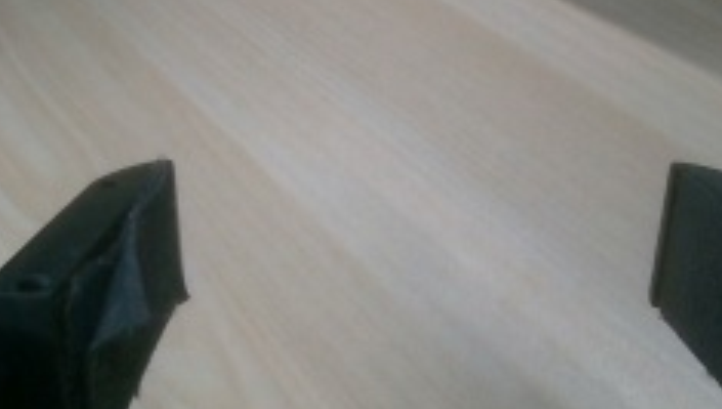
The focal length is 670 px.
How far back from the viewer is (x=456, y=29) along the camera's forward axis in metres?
0.206

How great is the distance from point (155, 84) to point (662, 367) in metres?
0.170

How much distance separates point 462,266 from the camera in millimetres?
169

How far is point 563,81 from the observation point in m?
0.189

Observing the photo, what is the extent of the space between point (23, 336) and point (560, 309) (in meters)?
0.124

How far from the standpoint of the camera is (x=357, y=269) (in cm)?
17.4

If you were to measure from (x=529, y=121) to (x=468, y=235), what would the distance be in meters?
0.038

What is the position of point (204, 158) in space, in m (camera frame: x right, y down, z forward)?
(-0.047, -0.014, 0.201)

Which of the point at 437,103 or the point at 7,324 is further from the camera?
the point at 437,103

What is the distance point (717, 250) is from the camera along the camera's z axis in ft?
0.285

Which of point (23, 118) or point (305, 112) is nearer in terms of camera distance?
point (305, 112)

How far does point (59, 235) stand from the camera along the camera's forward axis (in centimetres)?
7.5

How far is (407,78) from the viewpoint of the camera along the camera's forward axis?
0.201 m

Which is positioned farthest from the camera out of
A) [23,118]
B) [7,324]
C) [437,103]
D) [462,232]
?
[23,118]

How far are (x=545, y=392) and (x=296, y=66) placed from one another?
12.2cm

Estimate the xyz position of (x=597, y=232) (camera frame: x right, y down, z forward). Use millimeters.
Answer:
(58, 7, 166)

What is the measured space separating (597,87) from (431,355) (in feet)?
0.289

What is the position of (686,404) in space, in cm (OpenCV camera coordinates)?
(6.9, 4.2, 14.4)

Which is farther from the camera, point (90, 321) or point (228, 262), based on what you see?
point (228, 262)

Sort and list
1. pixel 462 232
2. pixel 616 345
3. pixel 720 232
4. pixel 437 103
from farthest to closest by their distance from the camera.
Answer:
pixel 437 103 → pixel 462 232 → pixel 616 345 → pixel 720 232

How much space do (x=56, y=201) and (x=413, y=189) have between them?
0.110 m

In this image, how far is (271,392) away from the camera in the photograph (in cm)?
16.3

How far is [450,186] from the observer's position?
180 millimetres
